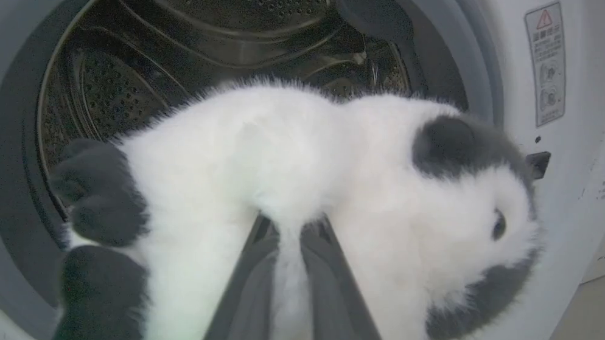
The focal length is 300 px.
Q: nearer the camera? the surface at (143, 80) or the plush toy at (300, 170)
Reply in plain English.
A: The plush toy at (300, 170) is in front.
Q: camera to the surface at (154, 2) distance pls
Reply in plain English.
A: Roughly 42.8 centimeters from the viewpoint.
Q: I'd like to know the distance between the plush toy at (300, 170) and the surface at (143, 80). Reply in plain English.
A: roughly 49.1 centimeters
